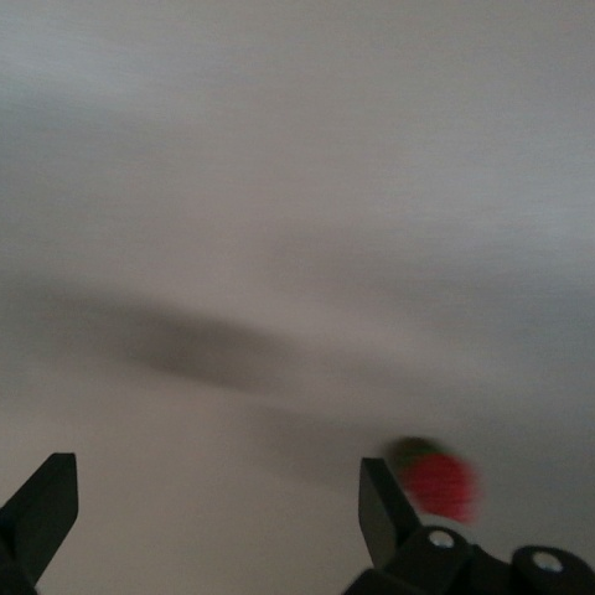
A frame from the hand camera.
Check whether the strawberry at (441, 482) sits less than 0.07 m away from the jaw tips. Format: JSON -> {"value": false}
